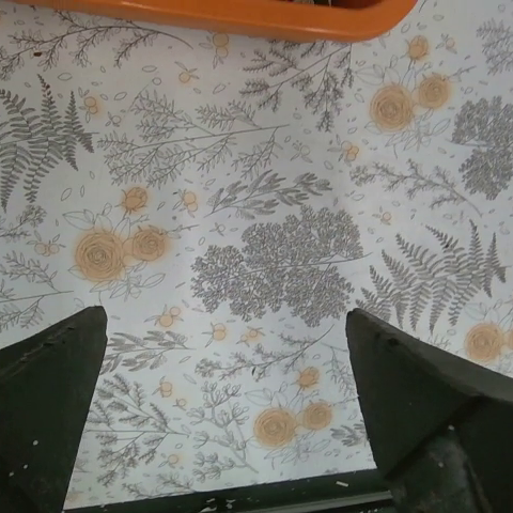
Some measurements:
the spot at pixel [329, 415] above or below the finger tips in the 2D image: Below.
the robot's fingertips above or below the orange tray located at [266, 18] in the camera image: Below.
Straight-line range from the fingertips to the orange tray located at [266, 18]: 0.18 m.
